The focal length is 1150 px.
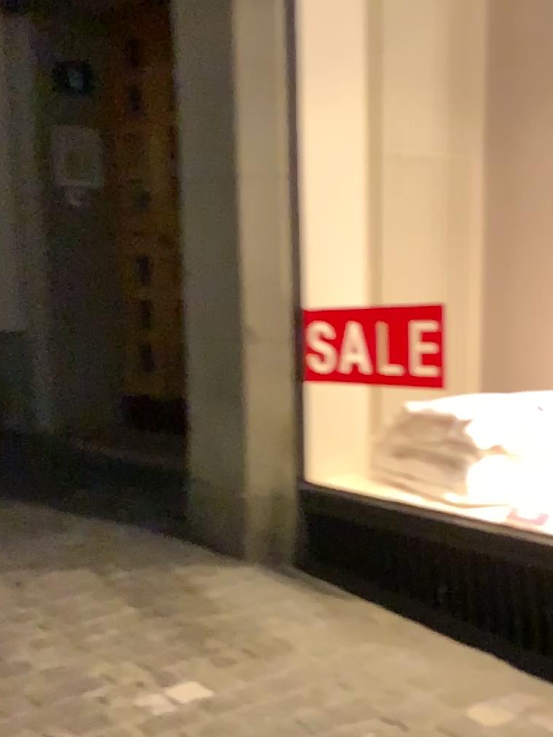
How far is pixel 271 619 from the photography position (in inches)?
131

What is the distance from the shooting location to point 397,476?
3.50 metres

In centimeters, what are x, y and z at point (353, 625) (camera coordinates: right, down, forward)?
(22, 74, 330)

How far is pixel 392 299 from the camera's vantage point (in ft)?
13.9

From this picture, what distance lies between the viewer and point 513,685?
9.50ft

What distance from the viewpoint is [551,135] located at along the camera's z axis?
4213 millimetres

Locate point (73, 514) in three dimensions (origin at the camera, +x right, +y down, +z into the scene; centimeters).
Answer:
(-80, 57, 451)

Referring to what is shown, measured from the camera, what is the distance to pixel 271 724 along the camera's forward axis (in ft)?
8.73

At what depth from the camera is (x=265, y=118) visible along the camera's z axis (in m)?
3.88

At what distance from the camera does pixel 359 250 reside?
407 centimetres

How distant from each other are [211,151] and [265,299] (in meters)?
0.52

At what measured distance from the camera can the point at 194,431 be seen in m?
3.91

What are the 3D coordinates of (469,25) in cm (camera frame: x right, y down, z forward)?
(73, -129, 445)
